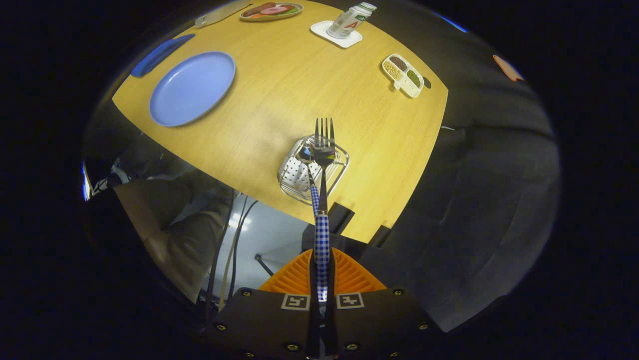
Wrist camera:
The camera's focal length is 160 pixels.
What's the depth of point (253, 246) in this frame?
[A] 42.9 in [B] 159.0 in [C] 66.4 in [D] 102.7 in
A
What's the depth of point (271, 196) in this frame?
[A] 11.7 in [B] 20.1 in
A
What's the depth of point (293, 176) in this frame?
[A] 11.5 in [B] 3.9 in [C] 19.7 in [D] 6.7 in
A
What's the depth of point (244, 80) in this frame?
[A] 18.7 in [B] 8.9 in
B
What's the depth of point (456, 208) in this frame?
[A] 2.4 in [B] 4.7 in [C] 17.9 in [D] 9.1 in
C
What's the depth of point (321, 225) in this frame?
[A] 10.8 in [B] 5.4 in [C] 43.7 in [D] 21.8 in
B
